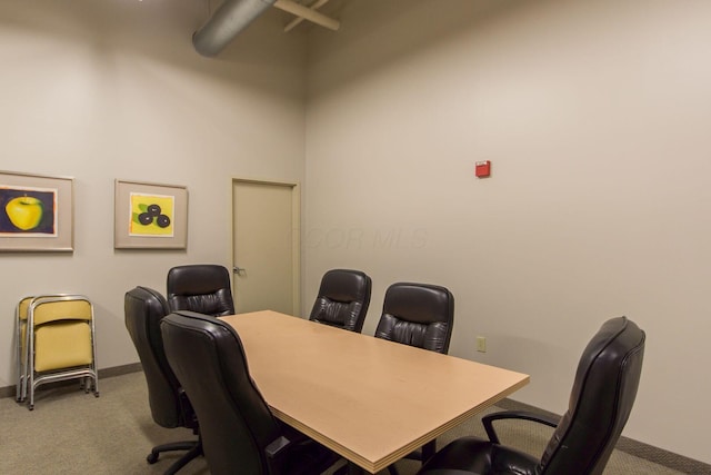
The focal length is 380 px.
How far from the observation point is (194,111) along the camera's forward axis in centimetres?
414

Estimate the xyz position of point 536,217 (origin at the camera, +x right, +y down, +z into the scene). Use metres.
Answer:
(1.34, -0.15, 2.83)

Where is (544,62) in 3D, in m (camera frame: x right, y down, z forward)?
(1.38, -1.27, 2.79)

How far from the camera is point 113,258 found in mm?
3664

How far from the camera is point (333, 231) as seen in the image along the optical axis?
4648 millimetres

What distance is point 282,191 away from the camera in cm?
491

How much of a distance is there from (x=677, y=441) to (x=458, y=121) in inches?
104

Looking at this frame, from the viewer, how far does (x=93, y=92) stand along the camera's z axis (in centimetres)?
356

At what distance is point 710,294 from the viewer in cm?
212

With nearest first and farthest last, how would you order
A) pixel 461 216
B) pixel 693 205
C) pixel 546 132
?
1. pixel 693 205
2. pixel 546 132
3. pixel 461 216

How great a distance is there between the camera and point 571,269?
265cm

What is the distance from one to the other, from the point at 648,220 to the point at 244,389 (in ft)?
8.14

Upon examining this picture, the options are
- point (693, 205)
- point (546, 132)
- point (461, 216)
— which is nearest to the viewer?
point (693, 205)

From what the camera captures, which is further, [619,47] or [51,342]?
[51,342]

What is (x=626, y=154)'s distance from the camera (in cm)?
241

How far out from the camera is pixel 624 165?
2.41m

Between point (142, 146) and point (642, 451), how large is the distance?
471 cm

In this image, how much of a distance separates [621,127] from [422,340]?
1.85m

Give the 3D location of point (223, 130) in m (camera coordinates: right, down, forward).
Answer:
(-1.49, -1.21, 4.34)

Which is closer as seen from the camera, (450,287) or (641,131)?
(641,131)

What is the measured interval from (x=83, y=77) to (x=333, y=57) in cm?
259

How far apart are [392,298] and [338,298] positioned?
0.56 meters
